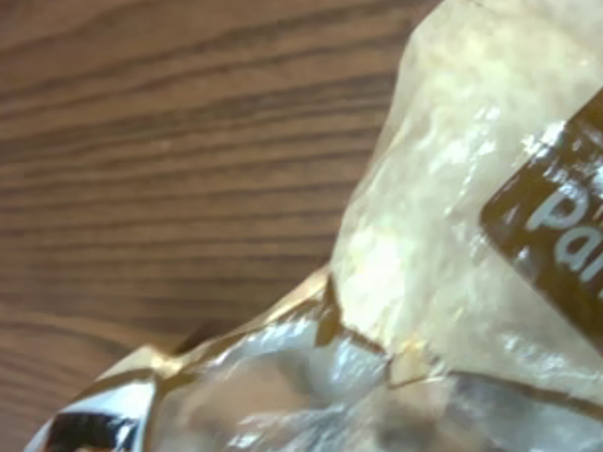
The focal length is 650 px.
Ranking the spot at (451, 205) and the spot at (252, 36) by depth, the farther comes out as the spot at (252, 36).
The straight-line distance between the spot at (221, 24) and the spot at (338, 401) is 12.4 centimeters.
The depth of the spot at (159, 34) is 22.4 centimeters.
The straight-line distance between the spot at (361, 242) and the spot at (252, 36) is 8.3 centimeters.
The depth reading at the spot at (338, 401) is 16.6 centimeters.
